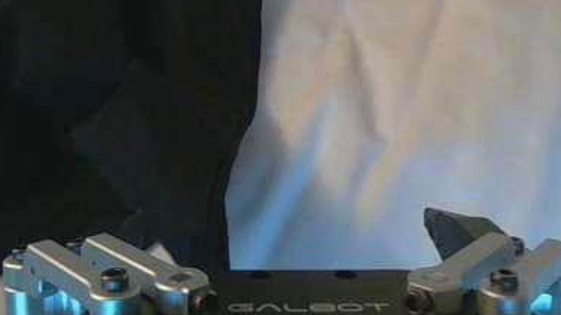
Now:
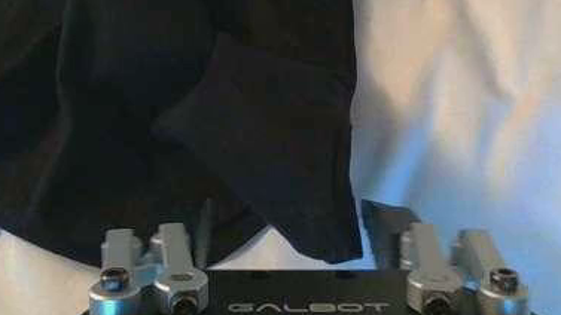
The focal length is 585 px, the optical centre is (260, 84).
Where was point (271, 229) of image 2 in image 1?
[159, 244]
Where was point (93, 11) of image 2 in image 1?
[17, 25]
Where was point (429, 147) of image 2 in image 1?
[310, 181]
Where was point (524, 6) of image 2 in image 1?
[407, 62]
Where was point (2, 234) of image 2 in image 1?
out of view
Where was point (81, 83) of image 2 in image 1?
out of view
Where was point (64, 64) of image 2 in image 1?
out of view
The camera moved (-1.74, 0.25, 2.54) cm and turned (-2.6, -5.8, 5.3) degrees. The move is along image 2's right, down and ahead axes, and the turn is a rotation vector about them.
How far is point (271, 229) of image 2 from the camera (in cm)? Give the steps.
Same point in image 1: (159, 244)
Lens distortion: small
With the camera's turn undone = (159, 244) rotated by (2.6, 5.8, -5.3) degrees = (233, 220)
Parallax in x = 233 − 271 = -38 px
Pixels from centre = 233 − 260 = -27 px
Depth = (focal length × move right − pixels from centre × move ahead) ÷ parallax = (585 × (-1.74) − (-27) × 2.54) ÷ (-38) = (-1017.9 − (-68.58)) ÷ (-38) = -949.32 ÷ (-38) = 25.0 cm
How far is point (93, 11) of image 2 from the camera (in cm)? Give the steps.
Same point in image 1: (17, 25)
Lens distortion: small
With the camera's turn undone = (17, 25) rotated by (2.6, 5.8, -5.3) degrees = (77, 20)
Parallax in x = 77 − 93 = -16 px
Pixels from centre = 77 − 260 = -183 px
Depth = (focal length × move right − pixels from centre × move ahead) ÷ parallax = (585 × (-1.74) − (-183) × 2.54) ÷ (-16) = (-1017.9 − (-464.82)) ÷ (-16) = -553.08 ÷ (-16) = 34.6 cm
